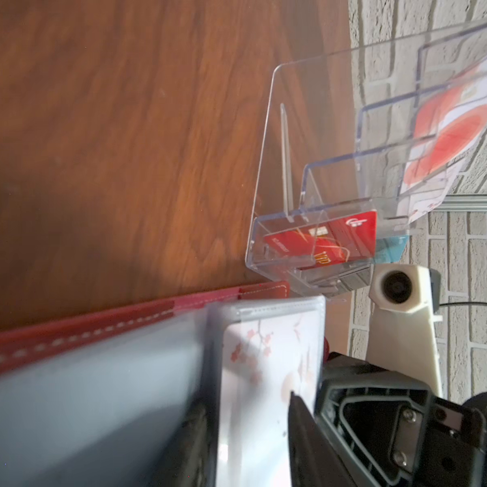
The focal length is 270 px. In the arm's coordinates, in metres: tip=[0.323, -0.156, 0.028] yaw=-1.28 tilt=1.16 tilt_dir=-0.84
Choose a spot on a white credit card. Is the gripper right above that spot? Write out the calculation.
White credit card: at (267, 358)
Spot straight below the gripper: (246, 410)
Offset right in the image ≈ 0.011 m
Offset up in the image ≈ 0.015 m
Image right, in the arm's axes = (cos(yaw), sin(yaw)) = (cos(-1.28), sin(-1.28)) = (0.287, -0.958)
Image up, in the arm's axes = (-sin(yaw), cos(yaw)) = (0.958, 0.287)
Move = offset right * image right + offset up * image up = 0.011 * (0.287, -0.958) + 0.015 * (0.958, 0.287) = (0.018, -0.006) m
New position = tip + move = (0.323, -0.156) + (0.018, -0.006) = (0.341, -0.162) m
Length of the move = sqrt(0.018^2 + (-0.006)^2) = 0.019 m
Lined up (within 0.02 m)? 0.019 < 0.02, so yes
